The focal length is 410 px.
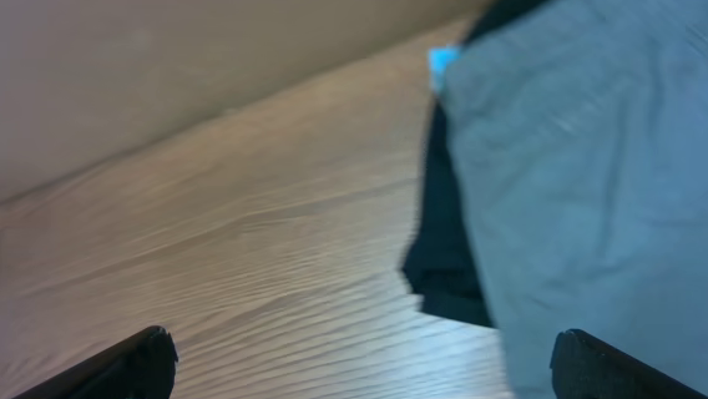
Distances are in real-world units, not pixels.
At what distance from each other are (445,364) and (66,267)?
0.53 metres

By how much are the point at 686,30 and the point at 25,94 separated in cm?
65.3

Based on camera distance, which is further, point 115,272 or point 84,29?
point 115,272

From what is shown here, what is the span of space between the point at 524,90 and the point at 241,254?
0.34 meters

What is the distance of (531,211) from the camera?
32.5 cm

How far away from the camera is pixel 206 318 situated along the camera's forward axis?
0.46 metres

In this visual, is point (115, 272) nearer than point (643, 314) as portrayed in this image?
No

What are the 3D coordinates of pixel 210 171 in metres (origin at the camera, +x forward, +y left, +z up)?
(0.516, 0.182, 0.035)

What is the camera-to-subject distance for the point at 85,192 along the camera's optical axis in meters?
0.59

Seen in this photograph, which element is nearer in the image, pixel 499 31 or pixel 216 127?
pixel 499 31

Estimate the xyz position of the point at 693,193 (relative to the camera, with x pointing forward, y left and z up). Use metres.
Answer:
(0.278, -0.241, 0.004)

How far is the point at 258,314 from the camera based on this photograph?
43.2 cm

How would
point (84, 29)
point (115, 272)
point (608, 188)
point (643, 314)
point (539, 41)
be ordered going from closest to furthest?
point (643, 314)
point (608, 188)
point (539, 41)
point (84, 29)
point (115, 272)

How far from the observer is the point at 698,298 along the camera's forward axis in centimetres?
26.2

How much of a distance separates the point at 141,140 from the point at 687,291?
0.63 m

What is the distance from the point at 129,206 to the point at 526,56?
0.52m

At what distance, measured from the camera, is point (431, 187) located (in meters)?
0.38

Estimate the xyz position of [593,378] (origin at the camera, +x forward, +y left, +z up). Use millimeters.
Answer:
(77, -47, -35)

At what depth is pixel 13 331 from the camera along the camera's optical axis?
1.858 feet

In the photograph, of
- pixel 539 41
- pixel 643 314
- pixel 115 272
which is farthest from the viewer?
pixel 115 272

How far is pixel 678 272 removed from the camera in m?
0.27

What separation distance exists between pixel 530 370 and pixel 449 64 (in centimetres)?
27.2

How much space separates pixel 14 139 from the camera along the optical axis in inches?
20.80
